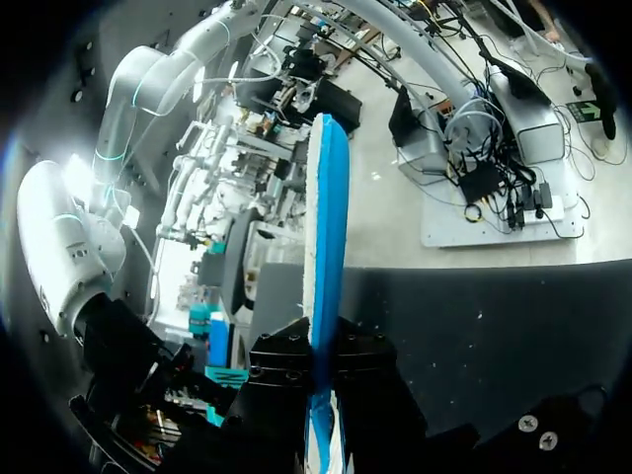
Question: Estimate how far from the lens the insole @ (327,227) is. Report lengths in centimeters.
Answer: 7.6 centimeters

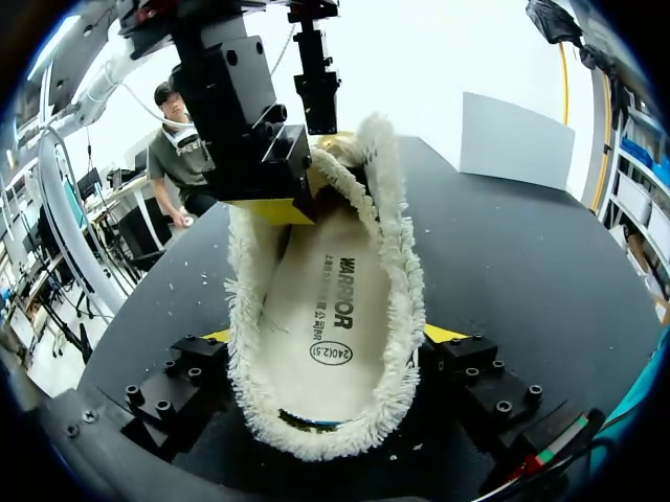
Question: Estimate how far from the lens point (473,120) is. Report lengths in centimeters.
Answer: 25.6 centimeters

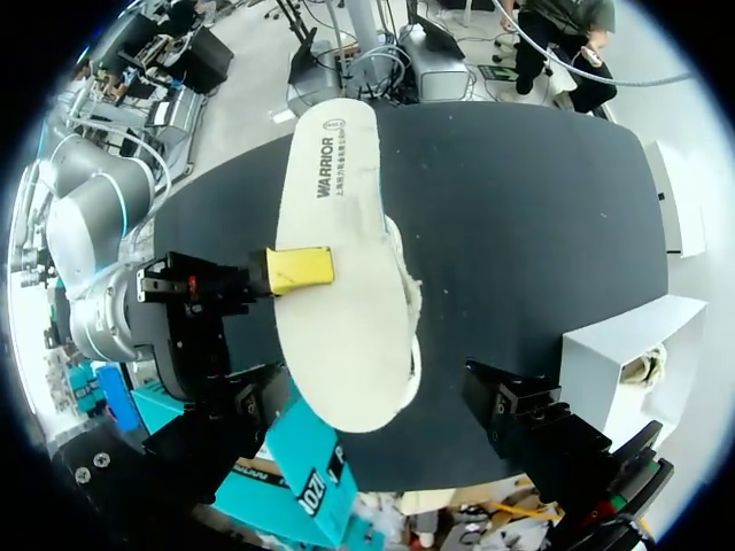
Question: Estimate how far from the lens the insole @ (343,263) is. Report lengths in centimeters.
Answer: 14.7 centimeters

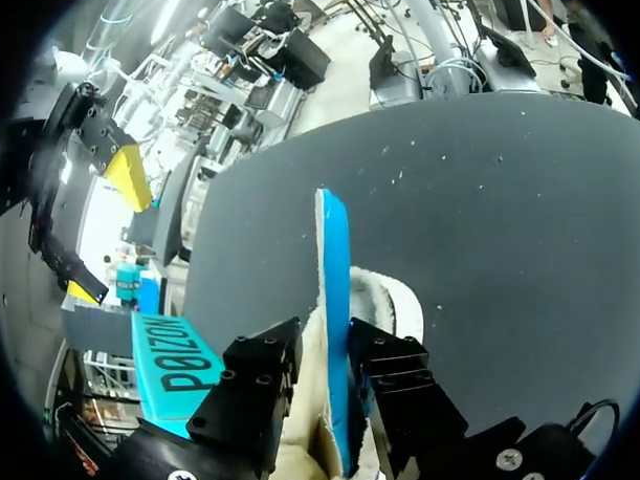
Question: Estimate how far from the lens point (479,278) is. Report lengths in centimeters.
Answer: 13.0 centimeters

